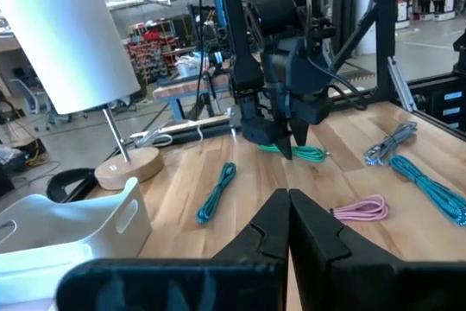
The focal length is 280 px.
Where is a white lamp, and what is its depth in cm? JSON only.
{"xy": [66, 31], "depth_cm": 45.4}
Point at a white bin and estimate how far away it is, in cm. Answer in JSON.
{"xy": [48, 236], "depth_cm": 44.4}
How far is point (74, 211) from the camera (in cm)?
43.9
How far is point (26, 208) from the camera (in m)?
0.419
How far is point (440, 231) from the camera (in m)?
0.317
